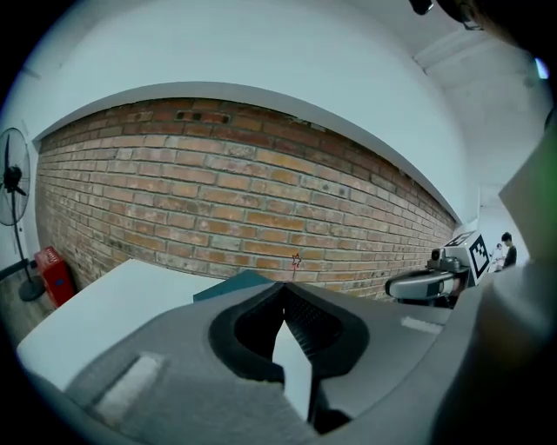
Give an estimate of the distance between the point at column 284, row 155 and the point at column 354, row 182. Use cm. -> 34.4 cm
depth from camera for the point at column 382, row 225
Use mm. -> 623 mm
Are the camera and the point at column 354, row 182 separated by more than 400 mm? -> yes
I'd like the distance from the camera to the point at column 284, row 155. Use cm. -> 46.4 cm
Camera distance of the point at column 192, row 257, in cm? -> 45.6 cm
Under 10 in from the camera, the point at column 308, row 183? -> no
